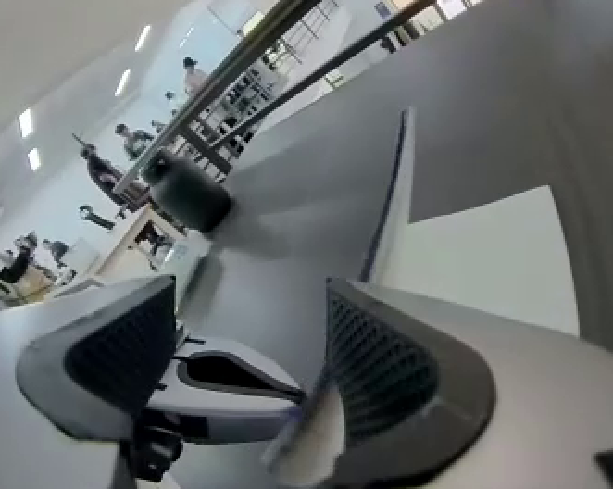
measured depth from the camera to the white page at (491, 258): 23 centimeters
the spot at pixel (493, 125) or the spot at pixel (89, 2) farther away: the spot at pixel (89, 2)
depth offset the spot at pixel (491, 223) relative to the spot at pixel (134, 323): 17 centimeters
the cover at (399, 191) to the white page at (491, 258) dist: 14 centimeters
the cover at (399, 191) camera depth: 34 centimeters
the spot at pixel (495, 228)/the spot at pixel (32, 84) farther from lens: the spot at pixel (32, 84)
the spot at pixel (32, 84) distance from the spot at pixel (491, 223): 321 centimeters
